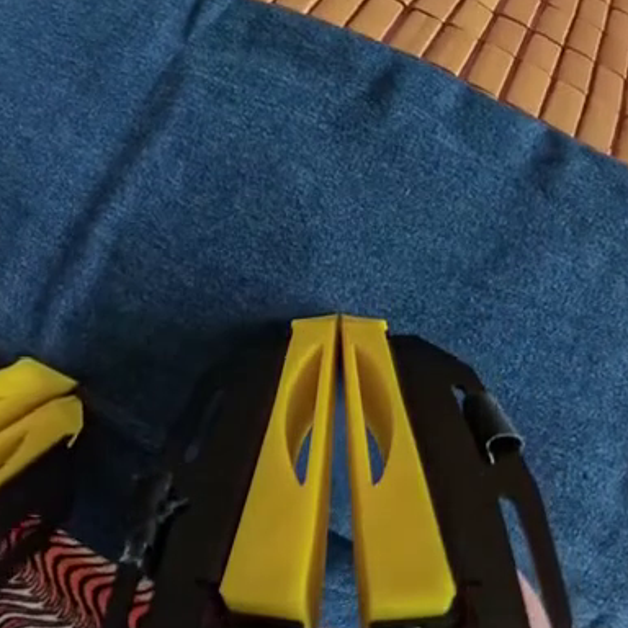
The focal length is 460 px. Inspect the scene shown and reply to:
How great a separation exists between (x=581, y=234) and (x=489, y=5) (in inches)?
7.13

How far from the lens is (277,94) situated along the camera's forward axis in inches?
8.19

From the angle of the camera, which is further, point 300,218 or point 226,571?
point 300,218

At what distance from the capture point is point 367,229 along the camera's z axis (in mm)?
196

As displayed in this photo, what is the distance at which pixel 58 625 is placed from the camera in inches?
9.86

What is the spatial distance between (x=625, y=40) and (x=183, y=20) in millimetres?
302

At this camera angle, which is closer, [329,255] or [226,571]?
[226,571]

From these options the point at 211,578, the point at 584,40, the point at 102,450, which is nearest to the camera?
the point at 211,578

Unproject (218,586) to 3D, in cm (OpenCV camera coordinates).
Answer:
(-1.5, 4.0, 6.0)

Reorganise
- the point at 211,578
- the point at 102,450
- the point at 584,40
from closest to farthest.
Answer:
the point at 211,578, the point at 102,450, the point at 584,40

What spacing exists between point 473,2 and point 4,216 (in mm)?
307

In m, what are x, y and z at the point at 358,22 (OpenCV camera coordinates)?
(0.026, -0.175, 0.243)

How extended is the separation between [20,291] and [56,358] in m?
0.037

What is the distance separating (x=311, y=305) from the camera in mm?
187

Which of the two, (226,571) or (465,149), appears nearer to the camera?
(226,571)

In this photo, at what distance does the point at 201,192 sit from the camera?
0.648ft

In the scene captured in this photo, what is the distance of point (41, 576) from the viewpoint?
0.938 feet

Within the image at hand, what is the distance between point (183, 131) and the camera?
0.202 meters

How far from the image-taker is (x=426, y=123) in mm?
206

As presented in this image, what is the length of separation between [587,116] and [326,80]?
0.524ft

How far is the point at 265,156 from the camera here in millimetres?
201

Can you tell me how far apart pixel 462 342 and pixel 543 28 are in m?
0.236

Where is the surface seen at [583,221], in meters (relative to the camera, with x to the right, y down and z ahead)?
(0.129, -0.045, 0.196)
